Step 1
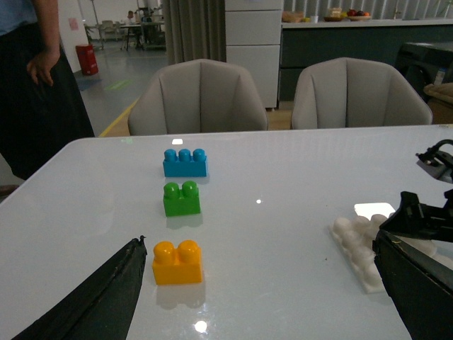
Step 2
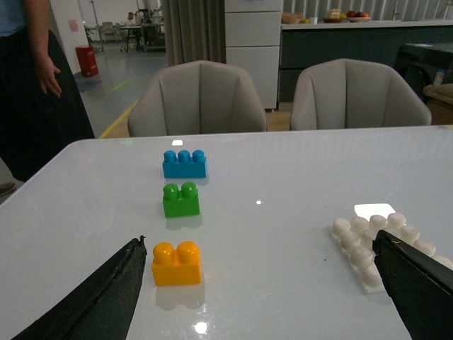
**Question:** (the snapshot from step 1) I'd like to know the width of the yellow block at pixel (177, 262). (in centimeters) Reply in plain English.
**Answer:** The yellow block at pixel (177, 262) is roughly 6.4 cm across.

